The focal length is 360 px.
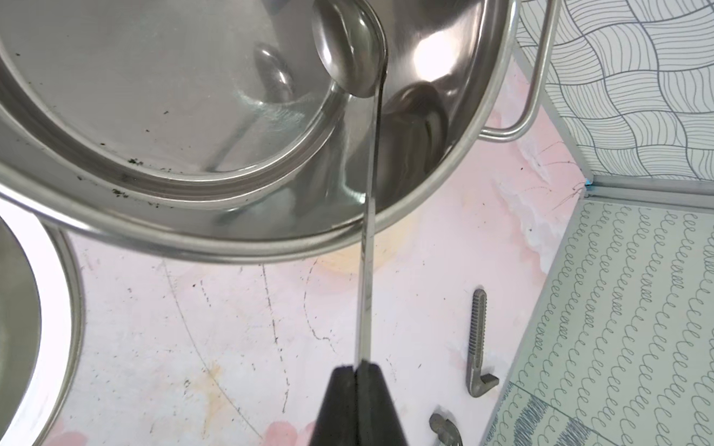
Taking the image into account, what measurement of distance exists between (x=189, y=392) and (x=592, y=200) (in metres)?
0.664

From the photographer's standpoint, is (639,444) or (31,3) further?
(639,444)

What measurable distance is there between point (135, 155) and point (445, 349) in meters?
0.375

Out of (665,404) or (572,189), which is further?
(572,189)

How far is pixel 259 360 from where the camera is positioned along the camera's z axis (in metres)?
0.320

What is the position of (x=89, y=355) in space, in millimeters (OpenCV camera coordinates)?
(-178, 81, 251)

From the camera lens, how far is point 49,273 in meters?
0.229

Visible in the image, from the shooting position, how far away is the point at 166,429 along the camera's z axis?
11.31 inches

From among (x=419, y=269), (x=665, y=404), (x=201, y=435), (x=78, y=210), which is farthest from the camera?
(x=665, y=404)

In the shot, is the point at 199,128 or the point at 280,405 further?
the point at 280,405

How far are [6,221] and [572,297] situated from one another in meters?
0.680

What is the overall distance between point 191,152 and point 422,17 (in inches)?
7.34

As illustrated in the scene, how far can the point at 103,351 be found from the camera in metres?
0.255

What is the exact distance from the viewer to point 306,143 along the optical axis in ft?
0.999

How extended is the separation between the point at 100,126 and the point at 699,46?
55.2 centimetres

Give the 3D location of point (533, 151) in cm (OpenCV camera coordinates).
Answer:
(24.2, -9.3, 49.5)

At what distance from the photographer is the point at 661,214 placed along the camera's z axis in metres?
0.563

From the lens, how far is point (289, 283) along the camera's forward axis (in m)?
0.324

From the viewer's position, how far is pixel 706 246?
1.671 ft

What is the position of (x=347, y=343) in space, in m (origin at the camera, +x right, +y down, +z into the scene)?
(-0.009, 0.106, 0.369)

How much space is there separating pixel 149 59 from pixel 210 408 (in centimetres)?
25.0

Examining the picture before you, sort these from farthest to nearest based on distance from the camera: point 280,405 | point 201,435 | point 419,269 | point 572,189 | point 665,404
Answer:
point 572,189, point 665,404, point 419,269, point 280,405, point 201,435

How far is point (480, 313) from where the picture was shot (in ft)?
1.529
